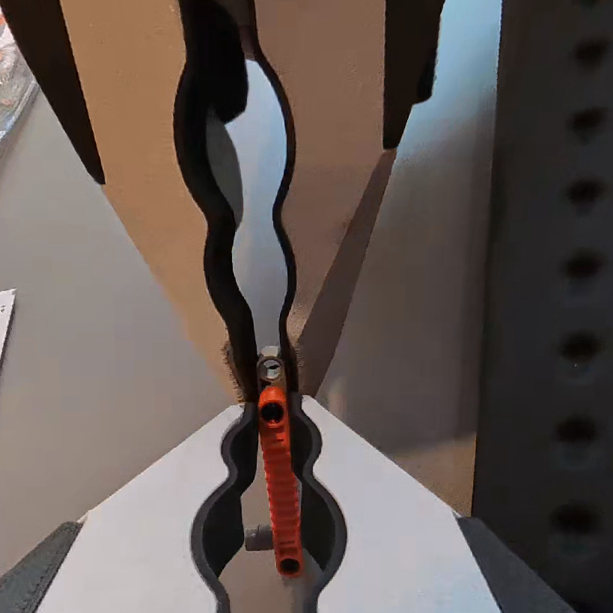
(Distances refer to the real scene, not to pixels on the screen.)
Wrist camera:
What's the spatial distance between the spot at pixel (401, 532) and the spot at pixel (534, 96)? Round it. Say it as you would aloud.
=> Six inches
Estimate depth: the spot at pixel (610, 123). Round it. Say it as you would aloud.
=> Seven inches
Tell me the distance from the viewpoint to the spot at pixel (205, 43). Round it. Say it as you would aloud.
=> Six inches
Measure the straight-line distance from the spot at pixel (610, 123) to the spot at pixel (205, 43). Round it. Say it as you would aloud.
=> Four inches
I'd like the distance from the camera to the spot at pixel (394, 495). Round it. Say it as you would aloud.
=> Four inches
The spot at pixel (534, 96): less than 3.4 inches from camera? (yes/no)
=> No
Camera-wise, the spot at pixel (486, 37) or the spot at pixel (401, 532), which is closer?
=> The spot at pixel (401, 532)
